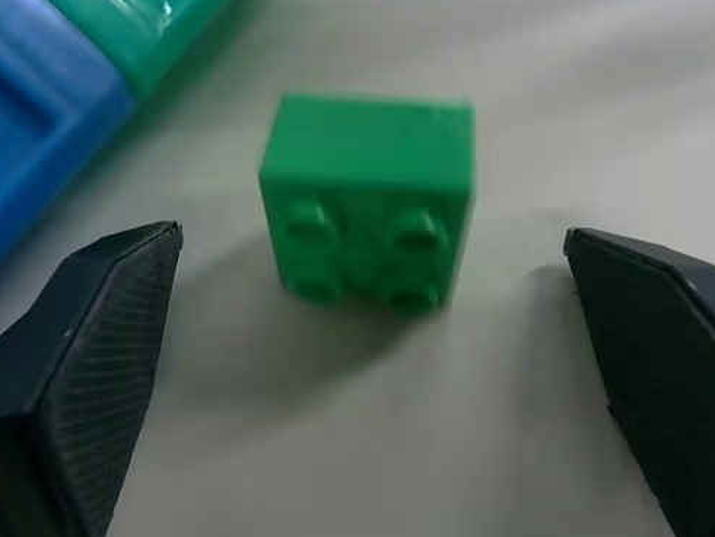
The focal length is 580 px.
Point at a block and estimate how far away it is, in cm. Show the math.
Location: (368, 199)
Edge pixels: (263, 199), (470, 211)
Apparent size = √((470 - 263)² + (211 - 199)²) = 207 px
Actual size ≈ 3.3 cm
Distance from the camera = focal length × actual size / apparent size = 580 × 3.3 / 207 = 9.2 cm
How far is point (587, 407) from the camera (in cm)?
9.7
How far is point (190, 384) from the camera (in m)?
0.104
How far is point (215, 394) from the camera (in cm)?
10.3
